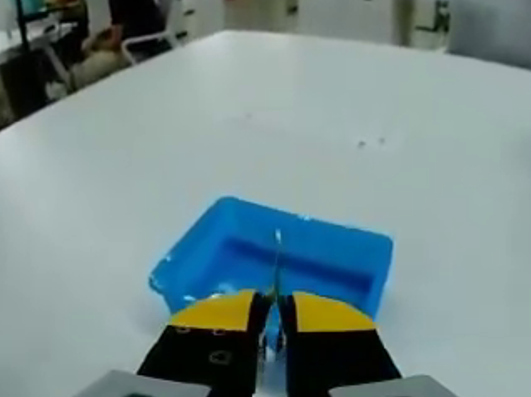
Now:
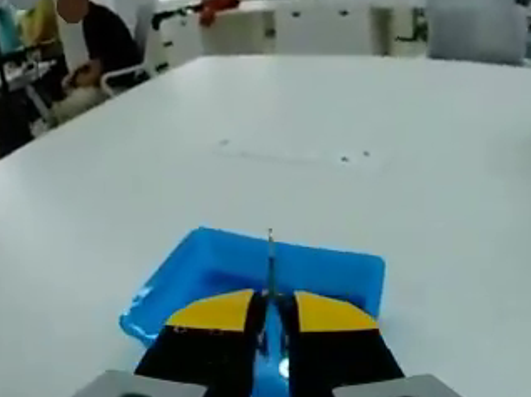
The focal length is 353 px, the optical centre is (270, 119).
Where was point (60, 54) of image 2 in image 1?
[84, 16]
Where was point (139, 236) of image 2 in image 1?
[163, 201]
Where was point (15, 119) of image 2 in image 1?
[34, 79]
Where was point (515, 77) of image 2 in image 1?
[529, 81]
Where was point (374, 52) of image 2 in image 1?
[395, 40]
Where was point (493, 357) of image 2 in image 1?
[481, 341]
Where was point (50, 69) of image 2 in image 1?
[72, 30]
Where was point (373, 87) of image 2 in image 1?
[392, 76]
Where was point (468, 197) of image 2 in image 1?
[473, 192]
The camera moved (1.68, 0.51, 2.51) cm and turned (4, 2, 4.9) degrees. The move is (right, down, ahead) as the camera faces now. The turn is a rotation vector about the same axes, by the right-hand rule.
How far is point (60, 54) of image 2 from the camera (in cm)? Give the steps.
Match in image 1: (84, 16)
Lens distortion: too large to triangulate
Depth by eye ≈ 222.8 cm
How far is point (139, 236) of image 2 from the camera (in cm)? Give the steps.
Match in image 1: (163, 201)
Lens distortion: too large to triangulate
Depth by eye ≈ 37.3 cm
